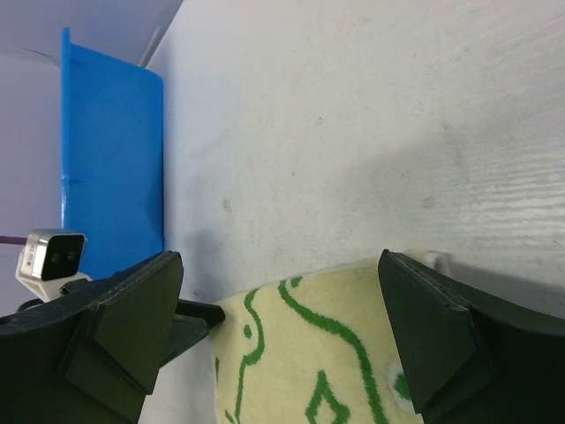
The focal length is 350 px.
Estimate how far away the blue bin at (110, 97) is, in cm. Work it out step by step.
True size ≈ 12.7 cm
Edges: (62, 153), (161, 153)
Size in the image = 161 − 62 = 99 px
Distance = focal length × true size / size in the image = 350 × 12.7 / 99 = 44.9 cm
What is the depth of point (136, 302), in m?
0.10
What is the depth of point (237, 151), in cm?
29.7
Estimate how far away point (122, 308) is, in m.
0.10
